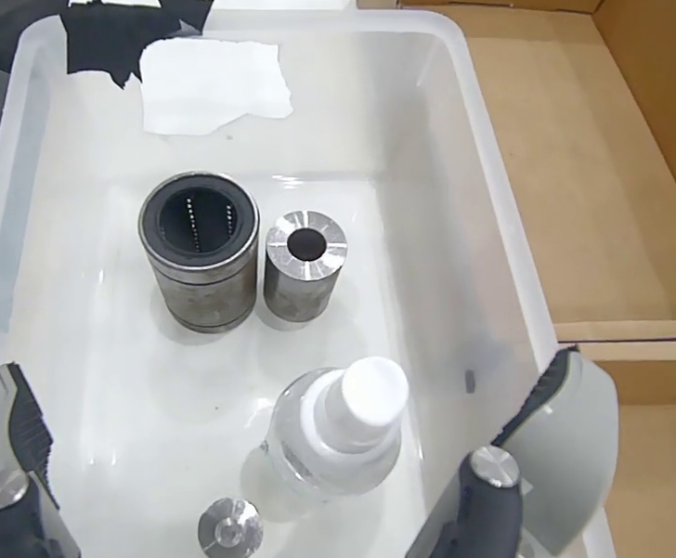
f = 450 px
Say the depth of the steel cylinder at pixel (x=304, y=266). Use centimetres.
The range from the camera to the steel cylinder at pixel (x=304, y=266) is 20.6 centimetres.

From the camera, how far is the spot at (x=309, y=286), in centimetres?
Looking through the camera, the spot at (x=309, y=286) is about 20.8 centimetres away.

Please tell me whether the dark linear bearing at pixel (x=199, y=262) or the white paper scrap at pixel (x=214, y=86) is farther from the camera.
Checking the dark linear bearing at pixel (x=199, y=262) against the white paper scrap at pixel (x=214, y=86), the farther from the camera turns out to be the white paper scrap.

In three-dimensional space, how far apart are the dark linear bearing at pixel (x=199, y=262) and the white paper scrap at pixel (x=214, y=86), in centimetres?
Measured point to point, the dark linear bearing at pixel (x=199, y=262) and the white paper scrap at pixel (x=214, y=86) are 10.5 centimetres apart.

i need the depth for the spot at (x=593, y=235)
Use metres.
The estimated depth of the spot at (x=593, y=235) from the camera is 0.309 metres.

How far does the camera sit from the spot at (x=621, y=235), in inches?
The spot at (x=621, y=235) is at a depth of 12.3 inches.

